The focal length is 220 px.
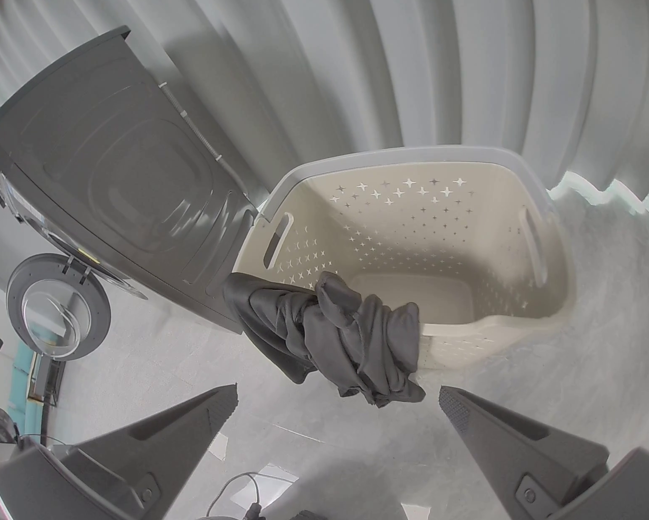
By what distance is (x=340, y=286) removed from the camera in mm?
235

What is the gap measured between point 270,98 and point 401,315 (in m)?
0.646

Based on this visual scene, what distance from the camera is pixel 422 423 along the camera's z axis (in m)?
0.351

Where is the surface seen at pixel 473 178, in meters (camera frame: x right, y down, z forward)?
(0.221, -0.126, 0.277)

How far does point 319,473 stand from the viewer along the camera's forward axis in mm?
355

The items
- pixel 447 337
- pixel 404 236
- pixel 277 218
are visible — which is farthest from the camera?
pixel 404 236

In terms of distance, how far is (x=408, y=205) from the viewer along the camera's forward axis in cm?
36.7

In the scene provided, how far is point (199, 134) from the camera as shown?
496 millimetres

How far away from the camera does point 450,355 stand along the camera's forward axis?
26.6 cm

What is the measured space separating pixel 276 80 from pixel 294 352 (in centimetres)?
66.0

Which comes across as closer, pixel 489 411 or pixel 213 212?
pixel 489 411

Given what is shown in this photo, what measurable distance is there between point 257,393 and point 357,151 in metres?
0.799

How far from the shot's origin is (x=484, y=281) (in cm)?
37.8

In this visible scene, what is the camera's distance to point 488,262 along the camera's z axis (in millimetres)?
350

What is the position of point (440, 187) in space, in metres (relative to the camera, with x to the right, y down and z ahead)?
(0.183, -0.118, 0.314)

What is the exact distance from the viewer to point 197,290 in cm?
50.2

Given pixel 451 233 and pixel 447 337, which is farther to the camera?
pixel 451 233

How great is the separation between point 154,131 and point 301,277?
1.564 ft

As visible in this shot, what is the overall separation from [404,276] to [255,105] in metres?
0.696

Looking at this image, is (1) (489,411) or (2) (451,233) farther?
(2) (451,233)

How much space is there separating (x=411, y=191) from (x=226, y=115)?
0.637 meters

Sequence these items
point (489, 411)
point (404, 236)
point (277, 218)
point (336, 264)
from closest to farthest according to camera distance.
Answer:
point (489, 411) < point (277, 218) < point (404, 236) < point (336, 264)

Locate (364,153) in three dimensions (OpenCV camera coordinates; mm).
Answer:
(61, -167, 322)
